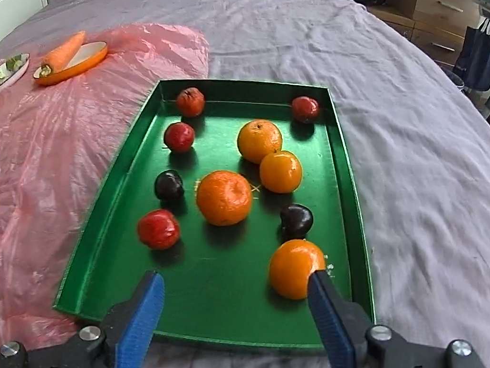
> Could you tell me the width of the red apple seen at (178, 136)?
3.1cm.
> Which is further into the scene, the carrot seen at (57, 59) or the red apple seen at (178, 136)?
The carrot.
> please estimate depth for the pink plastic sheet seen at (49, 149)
30.5cm.
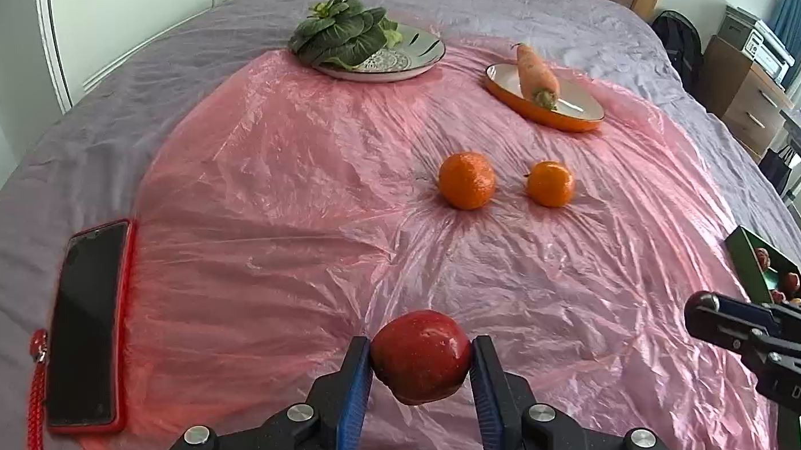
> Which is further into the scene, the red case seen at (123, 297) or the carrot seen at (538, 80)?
The carrot.
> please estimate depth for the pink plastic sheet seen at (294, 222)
21.2cm.
